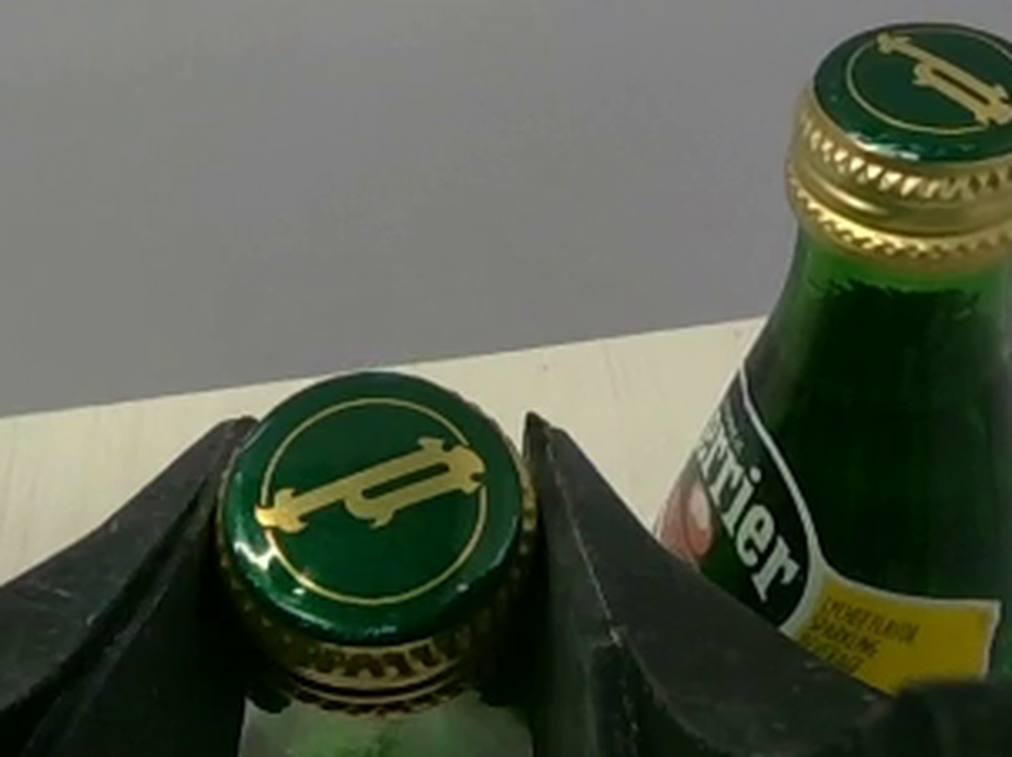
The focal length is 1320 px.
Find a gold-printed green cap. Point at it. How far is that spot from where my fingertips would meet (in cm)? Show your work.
Where the fingertips would meet: at (389, 455), depth ≈ 14.9 cm
Gold-printed green cap: at (926, 149), depth ≈ 13.4 cm
Forward = object depth − fingertip depth = 13.4 − 14.9 = -1.5 cm
Right of the fingertips ≈ 5.5 cm
Down from the fingertips ≈ -3.3 cm
Distance = √(forward² + right² + down²) = √((-1.5)² + 5.5² + (-3.3)²) = 6.6 cm
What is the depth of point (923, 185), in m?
0.135
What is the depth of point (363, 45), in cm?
40.9
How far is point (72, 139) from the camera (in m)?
0.433
